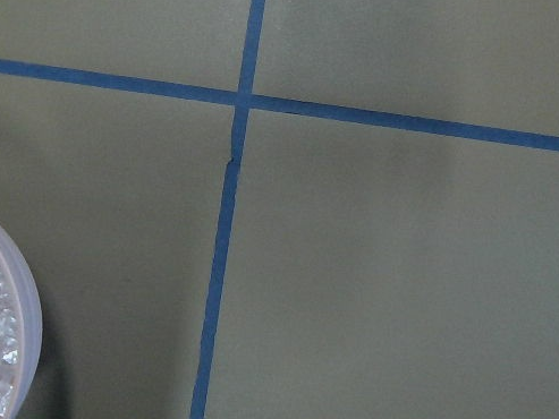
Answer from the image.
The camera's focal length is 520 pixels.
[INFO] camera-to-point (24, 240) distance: 36.9 cm
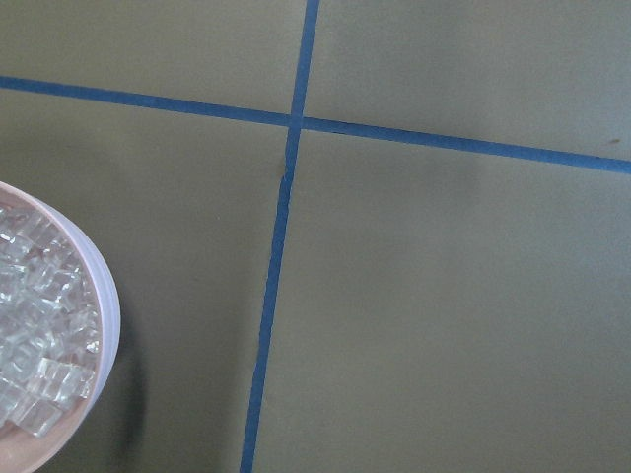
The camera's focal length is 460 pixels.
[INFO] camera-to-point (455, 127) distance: 37.1 cm
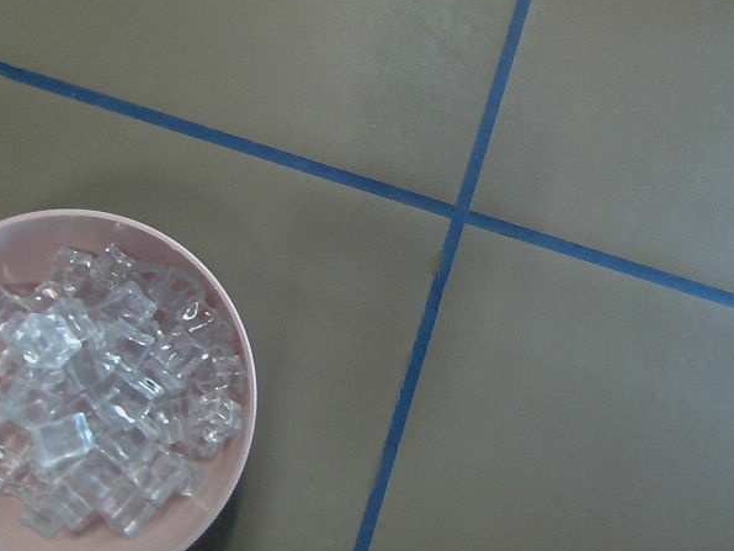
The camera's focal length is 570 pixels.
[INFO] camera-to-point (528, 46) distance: 42.8 cm
